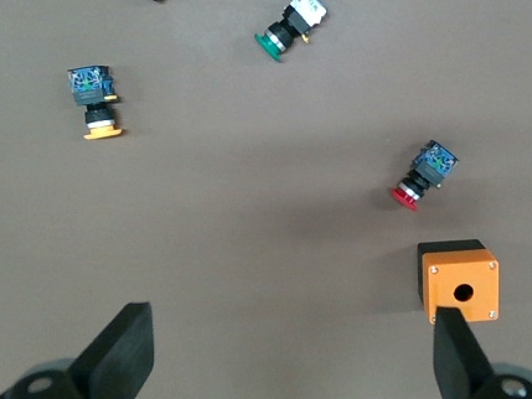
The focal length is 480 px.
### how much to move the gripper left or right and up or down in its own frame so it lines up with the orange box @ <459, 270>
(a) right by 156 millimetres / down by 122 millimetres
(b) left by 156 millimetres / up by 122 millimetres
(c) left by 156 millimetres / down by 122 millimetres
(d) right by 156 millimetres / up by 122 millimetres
(a) right by 156 millimetres / down by 122 millimetres

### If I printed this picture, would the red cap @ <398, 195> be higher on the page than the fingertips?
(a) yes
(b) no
(a) yes

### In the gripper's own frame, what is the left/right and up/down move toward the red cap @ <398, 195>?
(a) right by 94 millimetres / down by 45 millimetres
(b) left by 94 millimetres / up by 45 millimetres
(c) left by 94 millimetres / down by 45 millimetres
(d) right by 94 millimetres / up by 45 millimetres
(a) right by 94 millimetres / down by 45 millimetres

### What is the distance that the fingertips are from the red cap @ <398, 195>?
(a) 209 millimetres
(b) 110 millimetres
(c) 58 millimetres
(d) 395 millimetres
(d) 395 millimetres

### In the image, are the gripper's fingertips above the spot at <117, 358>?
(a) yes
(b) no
(a) yes

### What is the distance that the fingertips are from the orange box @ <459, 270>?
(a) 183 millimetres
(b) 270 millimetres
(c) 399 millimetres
(c) 399 millimetres

